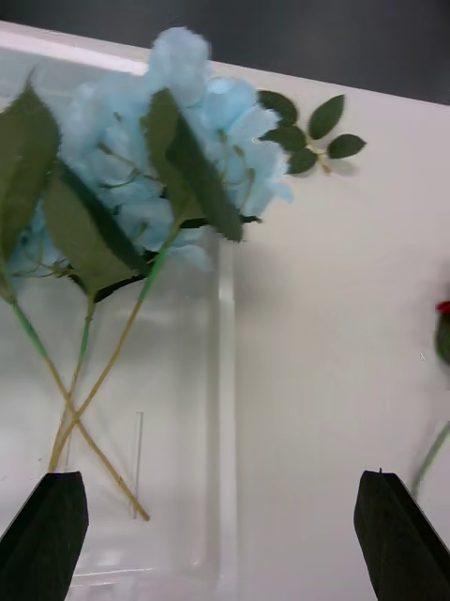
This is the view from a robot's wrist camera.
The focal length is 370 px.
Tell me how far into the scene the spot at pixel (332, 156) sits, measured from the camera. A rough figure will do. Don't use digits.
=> Forty-three centimetres.
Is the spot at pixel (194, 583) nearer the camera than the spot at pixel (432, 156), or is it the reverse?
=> The spot at pixel (194, 583).
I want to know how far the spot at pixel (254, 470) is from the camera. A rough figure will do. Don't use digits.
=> Thirty-one centimetres.
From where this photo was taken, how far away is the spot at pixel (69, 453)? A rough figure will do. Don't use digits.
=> Twenty-seven centimetres.
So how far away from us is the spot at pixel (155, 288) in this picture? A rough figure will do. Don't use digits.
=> Thirty-three centimetres.
